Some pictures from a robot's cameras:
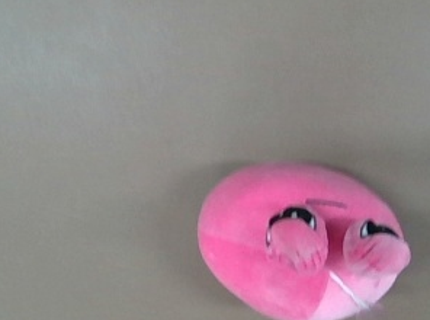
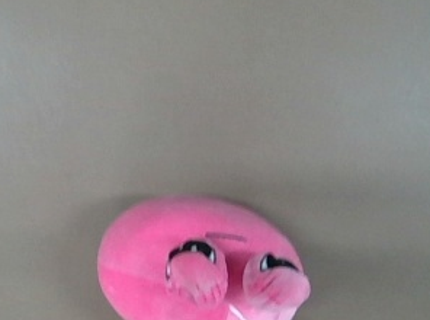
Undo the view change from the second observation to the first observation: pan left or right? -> right
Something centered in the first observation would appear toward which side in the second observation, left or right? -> left
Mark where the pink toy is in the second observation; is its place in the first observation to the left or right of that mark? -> right
